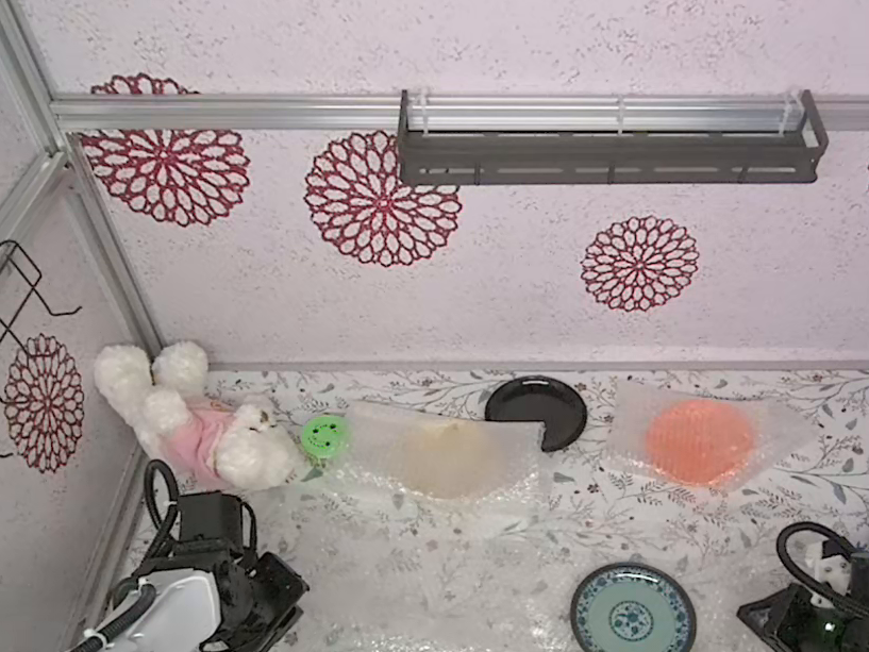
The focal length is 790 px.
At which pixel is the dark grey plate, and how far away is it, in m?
(533, 397), 1.180 m
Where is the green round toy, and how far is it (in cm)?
(327, 436), 109.1 cm
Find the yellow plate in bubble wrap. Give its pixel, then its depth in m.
(437, 454), 1.100 m
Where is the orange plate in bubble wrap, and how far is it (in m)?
(711, 435), 1.108 m
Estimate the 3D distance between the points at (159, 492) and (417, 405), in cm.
38.0
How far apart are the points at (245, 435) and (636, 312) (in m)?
0.60
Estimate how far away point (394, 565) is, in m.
1.01
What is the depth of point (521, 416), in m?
1.15
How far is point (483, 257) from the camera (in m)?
1.12
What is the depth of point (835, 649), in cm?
78.9
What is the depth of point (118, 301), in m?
1.13
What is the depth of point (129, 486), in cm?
115.1
